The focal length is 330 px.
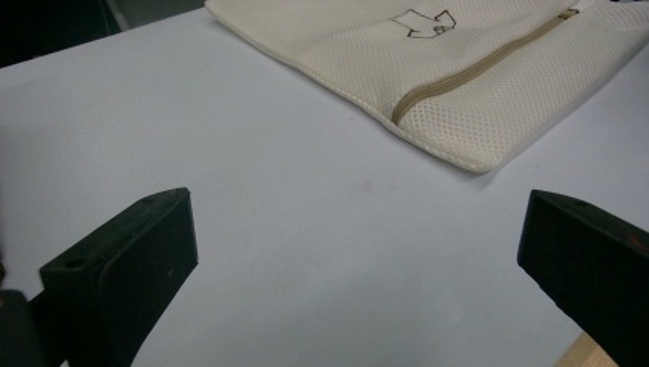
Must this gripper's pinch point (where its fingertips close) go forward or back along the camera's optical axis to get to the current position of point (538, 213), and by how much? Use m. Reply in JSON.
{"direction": "back", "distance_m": 0.034}

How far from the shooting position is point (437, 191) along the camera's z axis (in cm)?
20.7

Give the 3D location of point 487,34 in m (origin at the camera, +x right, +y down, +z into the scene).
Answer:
(0.148, -0.136, 0.300)

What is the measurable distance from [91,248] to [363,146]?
19.3cm

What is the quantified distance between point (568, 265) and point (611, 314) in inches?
0.45

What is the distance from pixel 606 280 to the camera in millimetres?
64

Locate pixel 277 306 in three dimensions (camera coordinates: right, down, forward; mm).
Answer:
(-24, 62, 167)

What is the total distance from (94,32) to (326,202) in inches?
74.09

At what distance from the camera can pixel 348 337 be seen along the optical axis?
155 mm

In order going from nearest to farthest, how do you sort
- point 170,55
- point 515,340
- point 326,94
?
point 515,340
point 326,94
point 170,55

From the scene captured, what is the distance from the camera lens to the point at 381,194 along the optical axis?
208mm

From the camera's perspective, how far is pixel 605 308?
0.213 ft

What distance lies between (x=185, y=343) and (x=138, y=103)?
0.225 metres

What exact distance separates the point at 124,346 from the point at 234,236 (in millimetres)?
132

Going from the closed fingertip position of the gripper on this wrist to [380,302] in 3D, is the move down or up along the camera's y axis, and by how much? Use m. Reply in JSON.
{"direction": "down", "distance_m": 0.051}

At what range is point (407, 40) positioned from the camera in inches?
12.35

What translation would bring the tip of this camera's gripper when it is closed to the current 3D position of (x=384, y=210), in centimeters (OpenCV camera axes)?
(2.7, 0.8, 8.7)

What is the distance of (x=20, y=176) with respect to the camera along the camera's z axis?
0.791 ft

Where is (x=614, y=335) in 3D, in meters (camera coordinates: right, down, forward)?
(0.056, 0.029, 0.064)

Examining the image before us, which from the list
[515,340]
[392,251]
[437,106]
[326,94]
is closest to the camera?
[515,340]

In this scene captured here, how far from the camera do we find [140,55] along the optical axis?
0.355 metres

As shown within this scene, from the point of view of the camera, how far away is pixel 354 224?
0.640 feet

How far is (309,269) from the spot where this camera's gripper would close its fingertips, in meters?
0.078

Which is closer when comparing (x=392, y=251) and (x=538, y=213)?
(x=538, y=213)

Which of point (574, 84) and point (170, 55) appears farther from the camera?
point (170, 55)

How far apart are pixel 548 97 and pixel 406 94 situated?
0.107m

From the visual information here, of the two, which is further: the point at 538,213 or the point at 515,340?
the point at 515,340
